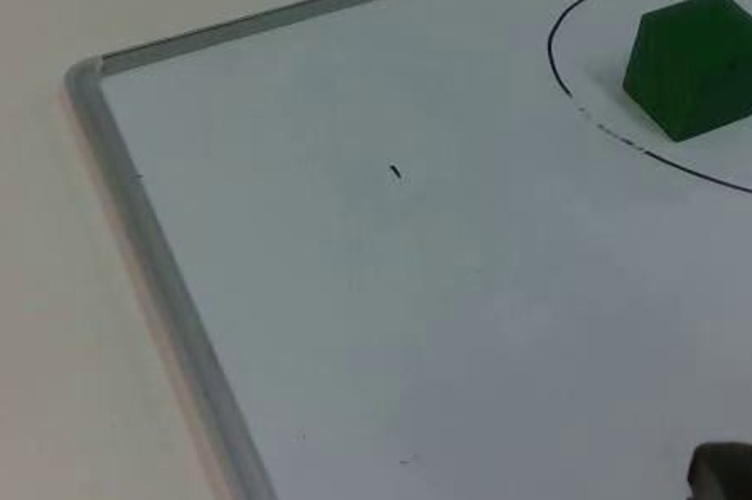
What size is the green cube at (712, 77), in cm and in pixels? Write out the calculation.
Real size ≈ 7.7 cm
Endpoints: (649, 14), (749, 114)
Size in the image = sqrt((749 - 649)^2 + (114 - 14)^2) = 141 px
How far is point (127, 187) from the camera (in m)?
0.520
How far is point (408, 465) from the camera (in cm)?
41.5
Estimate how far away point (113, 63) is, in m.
0.583
